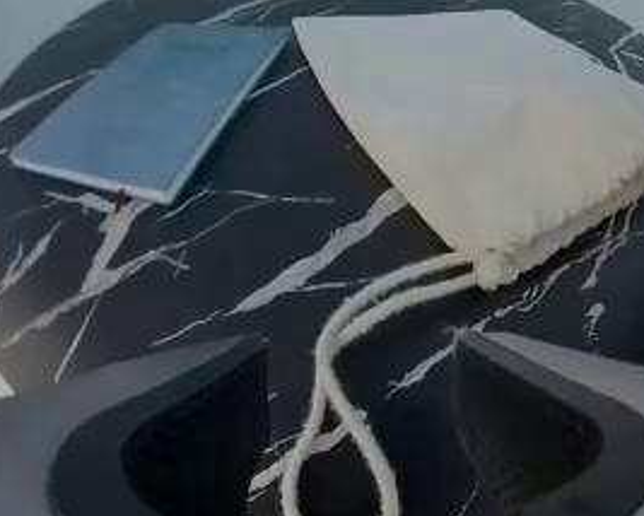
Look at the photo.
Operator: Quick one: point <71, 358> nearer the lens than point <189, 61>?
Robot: Yes.
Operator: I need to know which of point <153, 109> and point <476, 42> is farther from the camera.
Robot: Point <476, 42>.
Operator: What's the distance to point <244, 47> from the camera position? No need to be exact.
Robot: 275 mm.
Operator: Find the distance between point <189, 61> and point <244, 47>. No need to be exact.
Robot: 49 mm.
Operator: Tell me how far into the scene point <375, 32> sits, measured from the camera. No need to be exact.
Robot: 286 mm.
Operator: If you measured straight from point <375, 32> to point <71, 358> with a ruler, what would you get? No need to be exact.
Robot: 328 mm.
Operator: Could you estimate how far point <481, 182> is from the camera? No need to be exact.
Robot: 176 mm.
